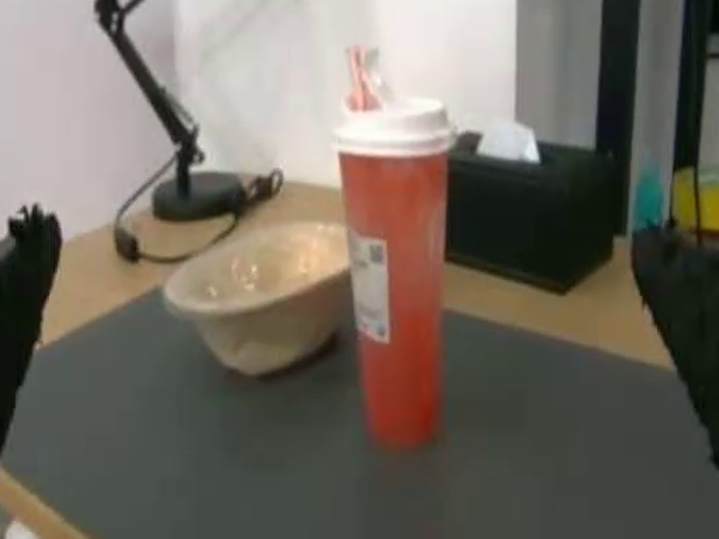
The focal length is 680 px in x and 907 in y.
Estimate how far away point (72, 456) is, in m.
0.539
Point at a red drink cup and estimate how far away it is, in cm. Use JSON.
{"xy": [394, 268], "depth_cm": 47.9}
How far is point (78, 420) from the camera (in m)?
0.580
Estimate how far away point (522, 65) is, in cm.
92.7
